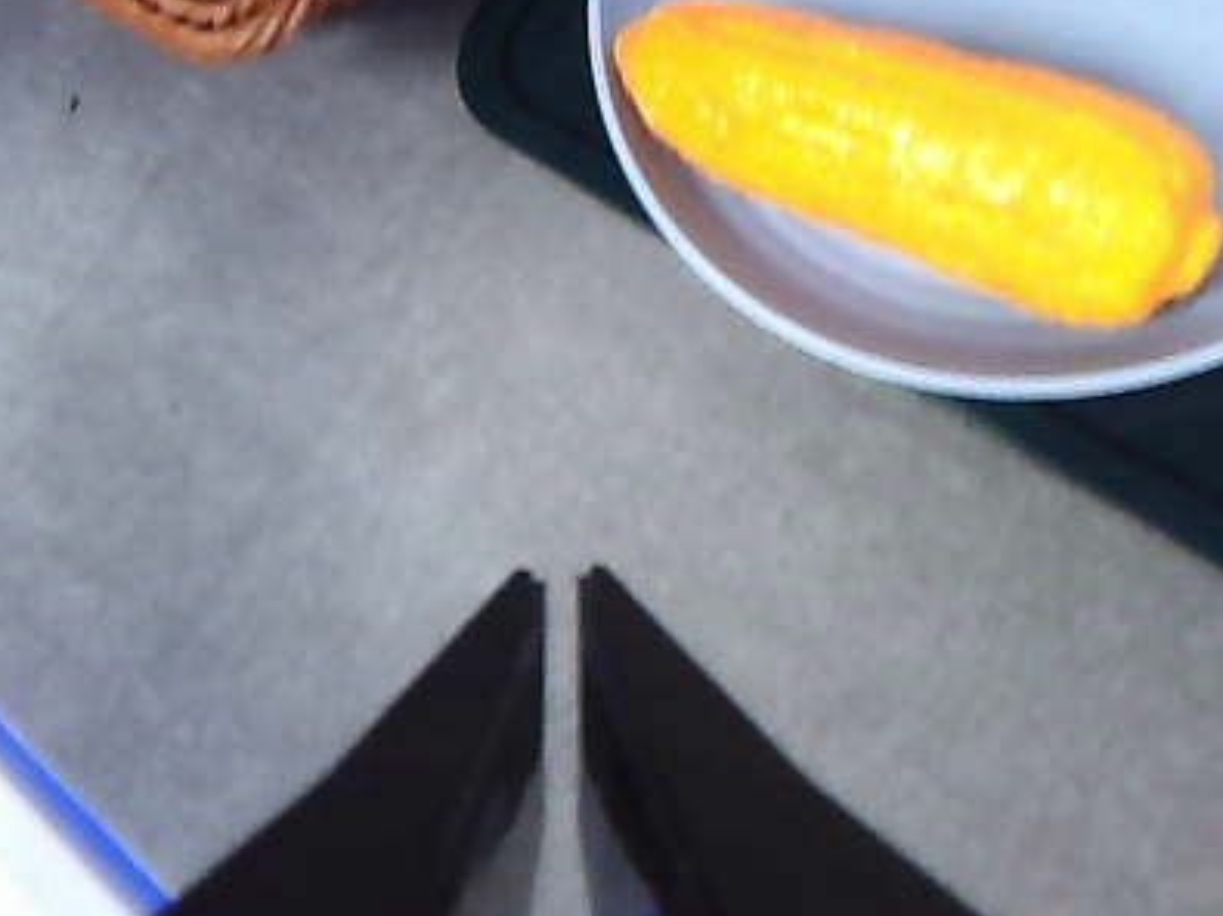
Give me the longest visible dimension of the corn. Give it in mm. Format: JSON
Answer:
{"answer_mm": 136}
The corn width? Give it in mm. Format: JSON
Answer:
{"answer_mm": 43}
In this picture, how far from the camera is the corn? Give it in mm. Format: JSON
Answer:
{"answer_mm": 278}
